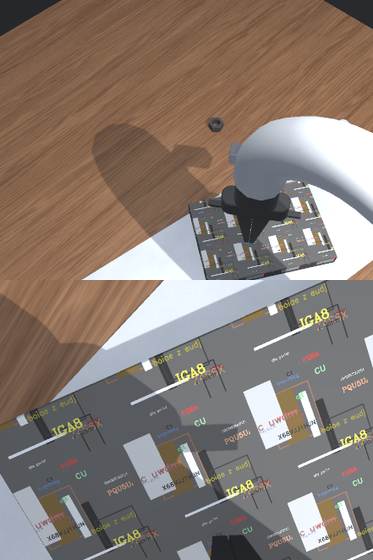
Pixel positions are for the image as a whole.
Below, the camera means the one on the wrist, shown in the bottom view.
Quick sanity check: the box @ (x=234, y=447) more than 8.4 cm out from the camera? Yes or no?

Yes

